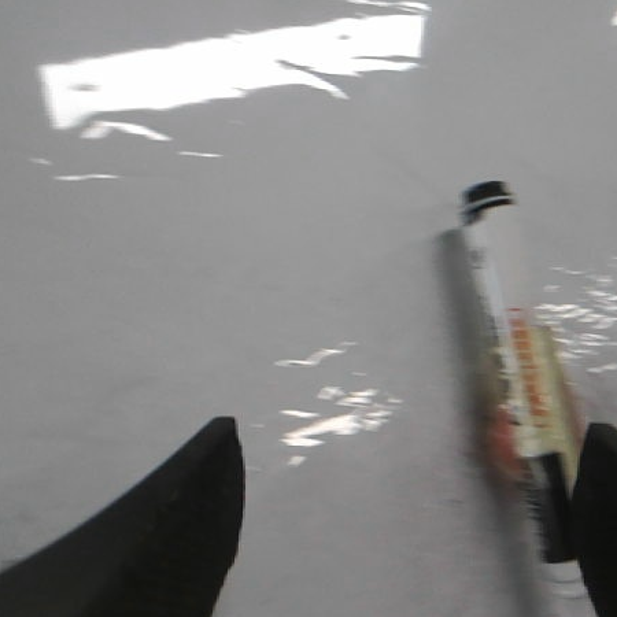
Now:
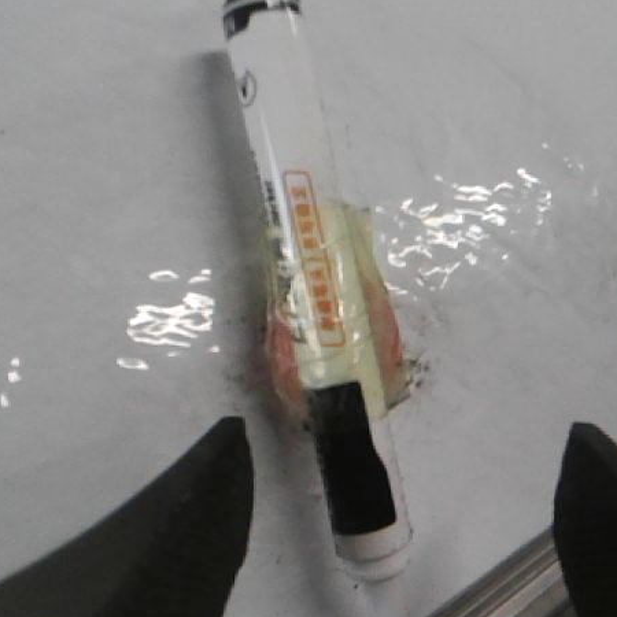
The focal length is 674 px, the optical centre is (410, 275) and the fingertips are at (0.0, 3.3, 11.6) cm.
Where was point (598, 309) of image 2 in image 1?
out of view
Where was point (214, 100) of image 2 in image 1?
[451, 263]
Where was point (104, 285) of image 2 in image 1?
[386, 393]
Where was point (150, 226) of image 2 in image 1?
[412, 351]
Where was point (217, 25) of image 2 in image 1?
[453, 214]
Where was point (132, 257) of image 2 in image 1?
[402, 372]
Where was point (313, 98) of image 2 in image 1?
[523, 258]
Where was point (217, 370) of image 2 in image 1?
[455, 448]
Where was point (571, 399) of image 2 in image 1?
out of view
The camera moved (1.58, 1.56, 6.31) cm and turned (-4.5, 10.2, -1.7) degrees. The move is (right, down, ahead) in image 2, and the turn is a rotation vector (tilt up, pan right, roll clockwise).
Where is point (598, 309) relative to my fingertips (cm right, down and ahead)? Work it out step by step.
Same point in image 1: out of view, so can't triangulate
Depth: about 20.5 cm
Right of the camera = (x - centre x) * depth / focal length = (598 - 410) * 20.5 / 674 = 5.7 cm
Down from the camera = (y - centre y) * depth / focal length = (309 - 275) * 20.5 / 674 = 1.0 cm
Offset = (right, down, depth) - fingertips = (5.7, 1.0, 20.5) - (0.0, 3.3, 11.6) = (5.7, -2.3, 8.9) cm
Between the fingers? no
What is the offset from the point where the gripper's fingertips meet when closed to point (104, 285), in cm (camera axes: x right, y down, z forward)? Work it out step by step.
Same point in image 1: (386, 393)
Lens distortion: small
Corrected for the turn = (386, 393) rotated by (4.5, -10.2, 1.7) degrees = (262, 338)
Shift in x = 262 - 104 = 158 px
Pixels from centre = 262 - 410 = -148 px
Depth = (focal length * move right - pixels from centre * move ahead) / shift = (674 * 1.58 - (-148) * 6.31) / 158 = (1064.92 - (-933.88)) / 158 = 1998.8 / 158 = 12.7 cm
Right of the camera = (x - centre x) * depth / focal length = (104 - 410) * 12.7 / 674 = -5.8 cm
Down from the camera = (y - centre y) * depth / focal length = (285 - 275) * 12.7 / 674 = 0.2 cm
Offset = (right, down, depth) - fingertips = (-5.8, 0.2, 12.7) - (0.0, 3.3, 11.6) = (-5.8, -3.1, 1.1) cm
Between the fingers? no
